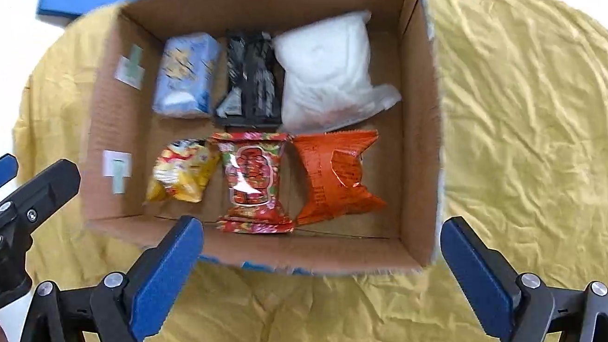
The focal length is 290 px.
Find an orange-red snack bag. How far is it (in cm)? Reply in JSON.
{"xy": [332, 157], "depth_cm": 25.6}
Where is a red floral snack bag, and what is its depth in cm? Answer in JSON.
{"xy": [252, 155], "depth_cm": 27.8}
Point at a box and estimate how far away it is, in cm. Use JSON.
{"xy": [396, 237], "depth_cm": 28.3}
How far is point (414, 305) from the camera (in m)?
0.266
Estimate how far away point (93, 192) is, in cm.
23.4
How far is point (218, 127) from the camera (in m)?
0.325
